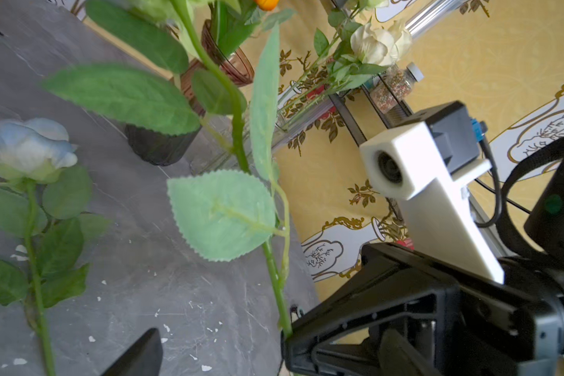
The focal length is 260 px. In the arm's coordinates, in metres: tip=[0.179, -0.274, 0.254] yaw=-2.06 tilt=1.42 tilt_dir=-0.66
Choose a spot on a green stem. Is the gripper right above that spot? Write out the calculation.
Green stem: pixel (31, 182)
Spot straight below the gripper: below the image
Error right in the image ≈ -0.116 m
Error up in the image ≈ 0.180 m
Image right, in the arm's axes = (cos(yaw), sin(yaw)) = (cos(-2.06), sin(-2.06)) = (-0.470, -0.883)
Image up, in the arm's axes = (-sin(yaw), cos(yaw)) = (0.883, -0.470)
Move = error right × image right + error up × image up = -0.116 × (-0.470, -0.883) + 0.180 × (0.883, -0.470) = (0.213, 0.018) m
New position = tip + move = (0.179, -0.274) + (0.213, 0.018) = (0.392, -0.256) m
Length of the move = √(0.213² + 0.018²) = 0.214 m
Lined up (within 0.02 m)? 0.214 ≥ 0.02, so no
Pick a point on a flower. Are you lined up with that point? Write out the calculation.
Flower: pixel (28, 149)
Spot straight below the gripper: below the image
Error right in the image ≈ -0.133 m
Error up in the image ≈ 0.184 m
Image right, in the arm's axes = (cos(yaw), sin(yaw)) = (cos(-2.06), sin(-2.06)) = (-0.470, -0.883)
Image up, in the arm's axes = (-sin(yaw), cos(yaw)) = (0.883, -0.470)
Move = error right × image right + error up × image up = -0.133 × (-0.470, -0.883) + 0.184 × (0.883, -0.470) = (0.225, 0.031) m
New position = tip + move = (0.179, -0.274) + (0.225, 0.031) = (0.404, -0.243) m
Length of the move = √(0.225² + 0.031²) = 0.227 m
Lined up (within 0.02 m)? 0.227 ≥ 0.02, so no
